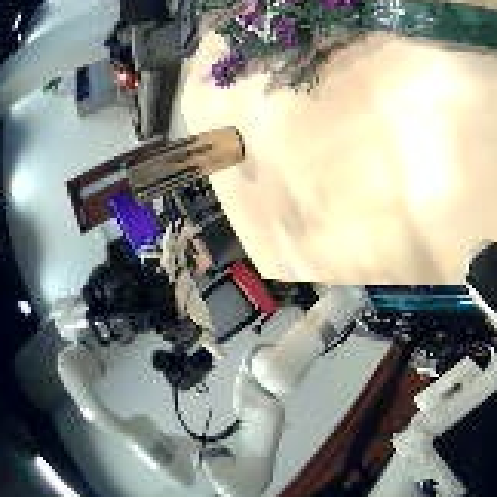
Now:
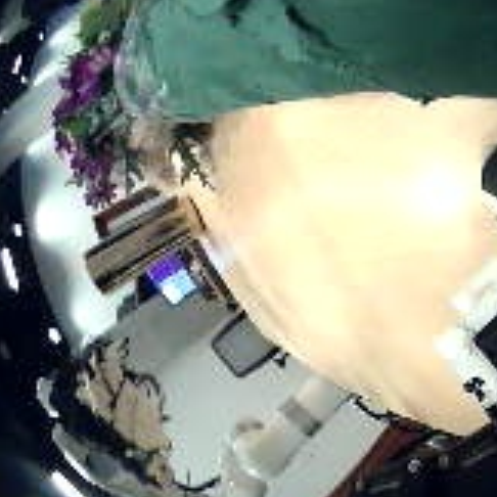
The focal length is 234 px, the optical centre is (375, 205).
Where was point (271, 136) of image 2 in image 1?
[397, 60]
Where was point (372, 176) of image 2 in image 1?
[454, 78]
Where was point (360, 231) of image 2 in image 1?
[441, 103]
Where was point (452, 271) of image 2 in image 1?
[481, 114]
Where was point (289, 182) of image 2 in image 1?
[402, 83]
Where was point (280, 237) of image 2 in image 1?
[375, 122]
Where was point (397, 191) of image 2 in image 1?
[463, 83]
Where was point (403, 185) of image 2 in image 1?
[466, 81]
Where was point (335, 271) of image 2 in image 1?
[416, 133]
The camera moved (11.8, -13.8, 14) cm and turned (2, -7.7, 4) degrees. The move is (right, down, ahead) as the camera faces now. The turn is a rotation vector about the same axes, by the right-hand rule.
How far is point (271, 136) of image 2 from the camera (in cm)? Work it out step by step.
Match in image 1: (397, 60)
Lens distortion: too large to triangulate
Depth ≈ 13.5 cm
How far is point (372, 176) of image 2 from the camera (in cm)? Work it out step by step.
Match in image 1: (454, 78)
Lens distortion: too large to triangulate
Depth ≈ 10.2 cm
